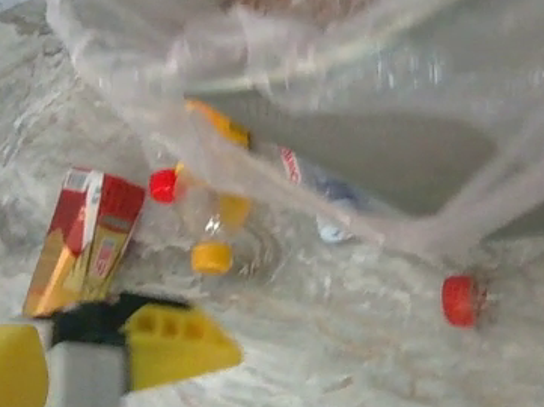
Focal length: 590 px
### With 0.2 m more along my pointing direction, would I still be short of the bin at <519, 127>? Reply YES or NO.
NO

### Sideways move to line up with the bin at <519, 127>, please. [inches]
Right 2.6 in

